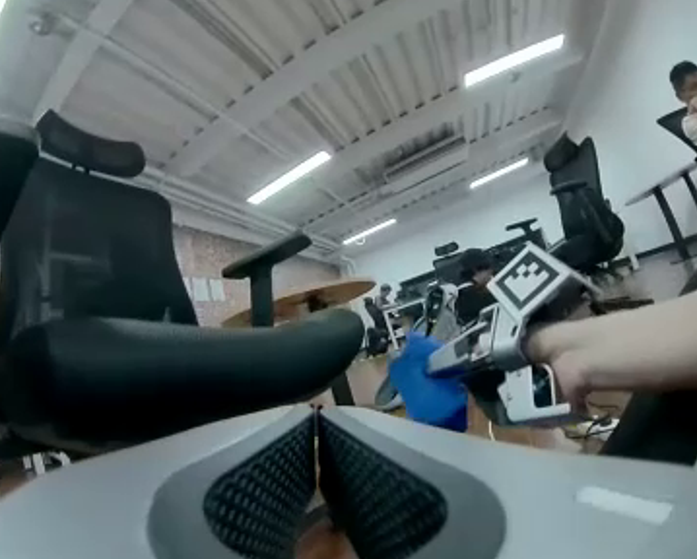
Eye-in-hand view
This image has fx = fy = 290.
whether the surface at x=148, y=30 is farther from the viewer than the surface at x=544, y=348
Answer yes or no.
Yes.

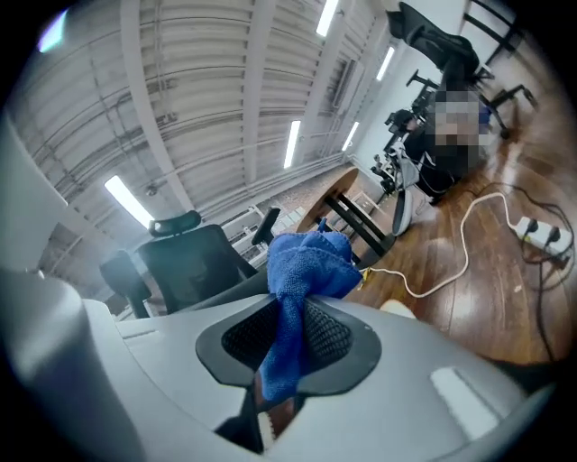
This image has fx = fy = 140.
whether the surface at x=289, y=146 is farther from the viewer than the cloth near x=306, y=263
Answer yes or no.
Yes.

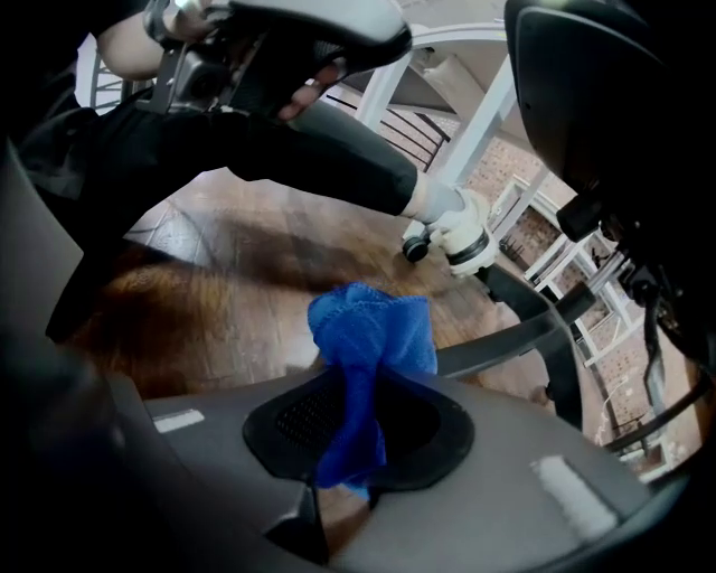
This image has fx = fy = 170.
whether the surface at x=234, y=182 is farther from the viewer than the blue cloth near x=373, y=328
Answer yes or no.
Yes.

